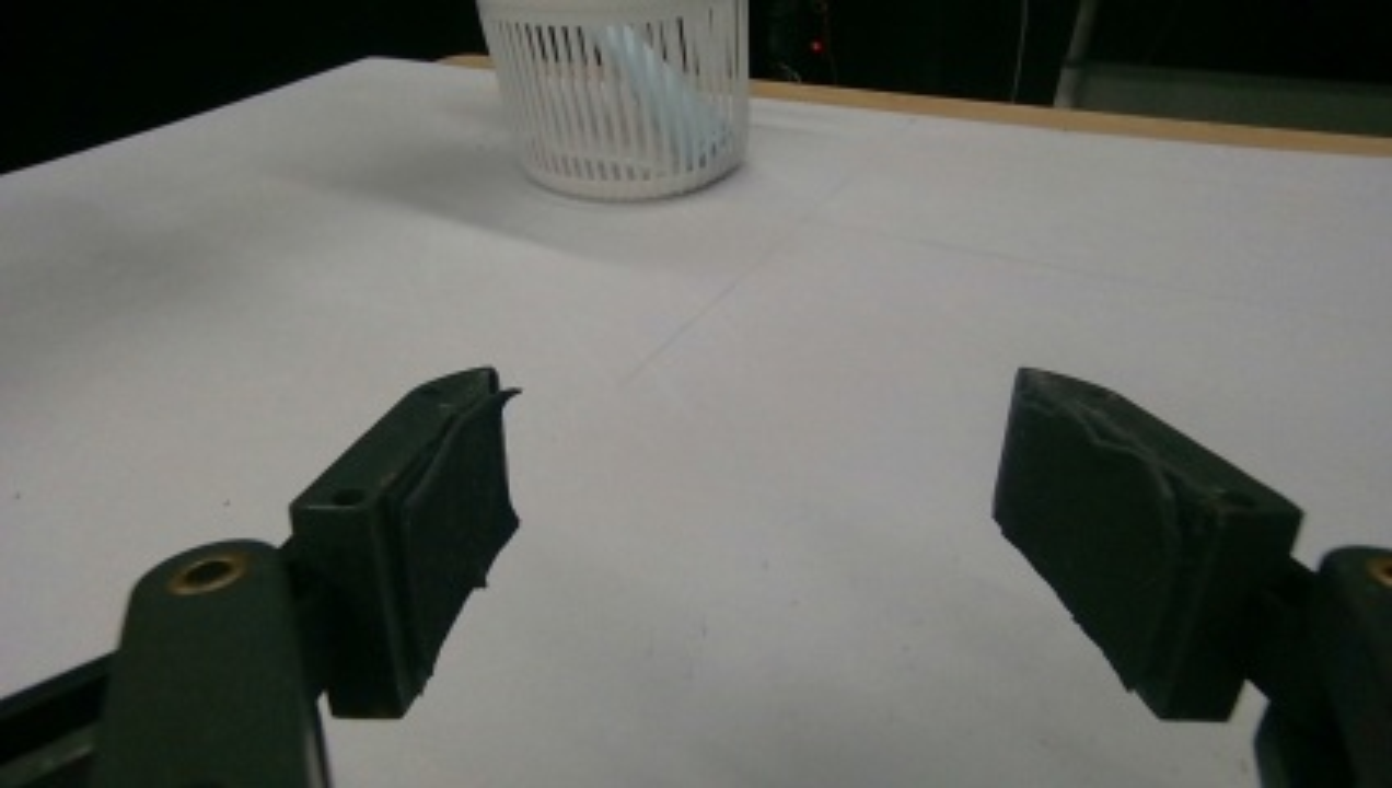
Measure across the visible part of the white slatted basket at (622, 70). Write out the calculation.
Actual size: about 11.5 cm
Edges: (507, 100), (746, 100)
Size in pixels = 746 - 507 = 239 px
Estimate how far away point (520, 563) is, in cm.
18.0
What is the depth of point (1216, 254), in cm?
26.3
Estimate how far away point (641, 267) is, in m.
0.293
